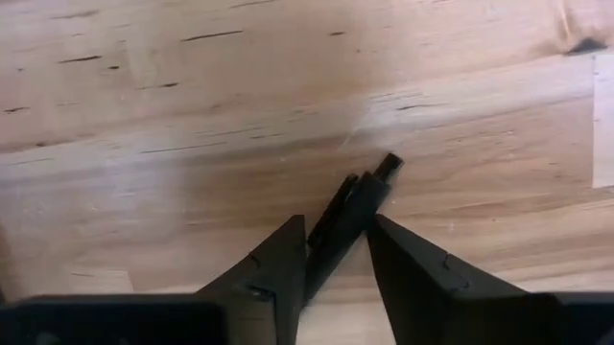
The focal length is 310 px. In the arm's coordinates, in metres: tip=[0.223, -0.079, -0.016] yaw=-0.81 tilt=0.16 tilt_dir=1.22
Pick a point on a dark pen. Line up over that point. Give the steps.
Dark pen: pixel (350, 207)
Going straight down, the gripper lands at: (342, 226)
Gap right in the image ≈ 0.003 m
Gap up in the image ≈ 0.009 m
Image right, in the arm's axes = (cos(yaw), sin(yaw)) = (cos(-0.81), sin(-0.81)) = (0.689, -0.724)
Image up, in the arm's axes = (-sin(yaw), cos(yaw)) = (0.724, 0.689)
Move = gap right × image right + gap up × image up = 0.003 × (0.689, -0.724) + 0.009 × (0.724, 0.689) = (0.009, 0.004) m
Goal = tip + move = (0.223, -0.079) + (0.009, 0.004) = (0.232, -0.075) m
Distance to move = √(0.009² + 0.004²) = 0.010 m
Lined up before the move (within 0.02 m)? 0.010 < 0.02, so yes
